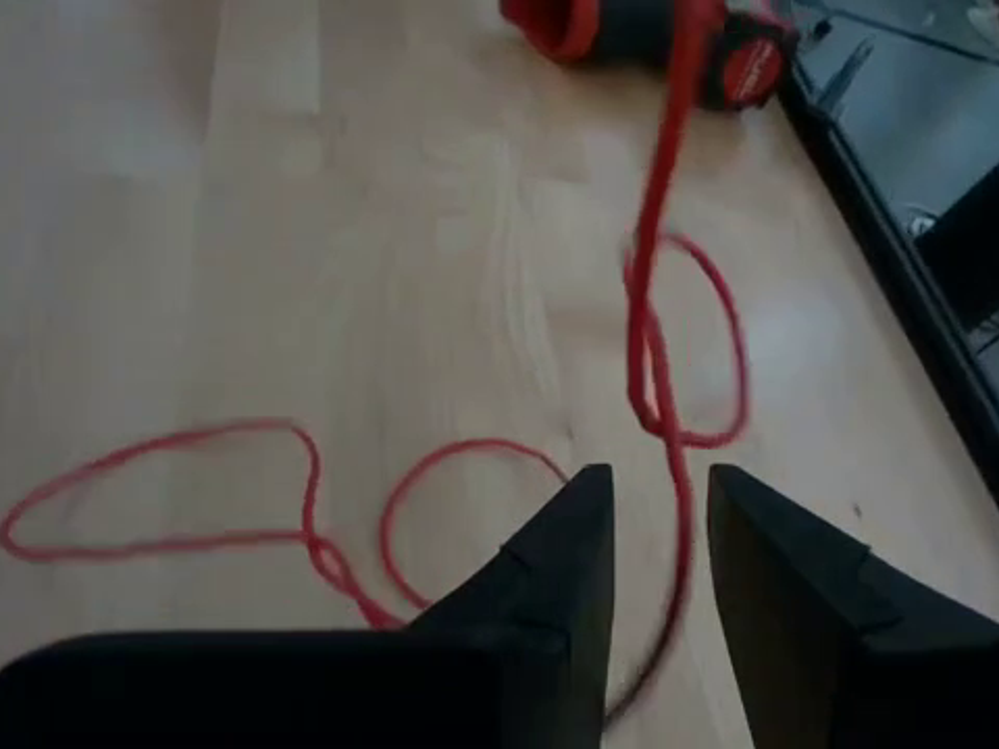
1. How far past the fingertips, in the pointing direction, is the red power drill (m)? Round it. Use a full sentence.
Only counting the approach direction, the red power drill is forward of the fingertip plane by 0.33 metres.
